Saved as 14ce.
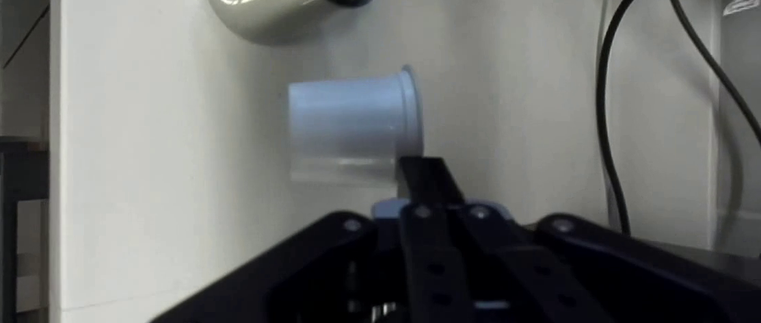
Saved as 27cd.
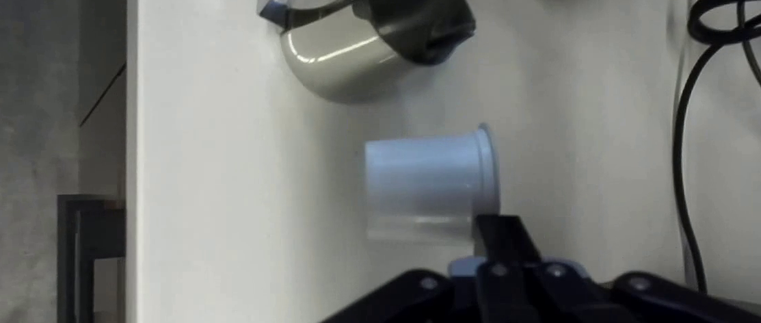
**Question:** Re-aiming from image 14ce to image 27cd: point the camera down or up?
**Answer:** up

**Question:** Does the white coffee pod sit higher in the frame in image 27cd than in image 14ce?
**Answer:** no

